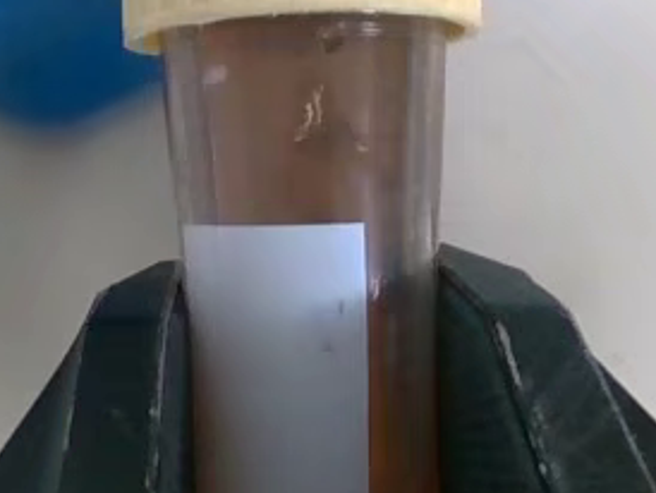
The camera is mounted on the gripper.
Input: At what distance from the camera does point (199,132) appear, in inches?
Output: around 3.1 inches
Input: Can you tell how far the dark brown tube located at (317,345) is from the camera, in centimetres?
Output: around 7.8 centimetres
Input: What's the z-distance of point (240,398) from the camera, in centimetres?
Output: around 7.9 centimetres
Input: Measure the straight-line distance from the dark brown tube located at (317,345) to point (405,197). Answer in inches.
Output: around 0.6 inches
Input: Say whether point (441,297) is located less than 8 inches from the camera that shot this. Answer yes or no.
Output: yes
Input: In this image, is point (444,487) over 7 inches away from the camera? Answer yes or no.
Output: no
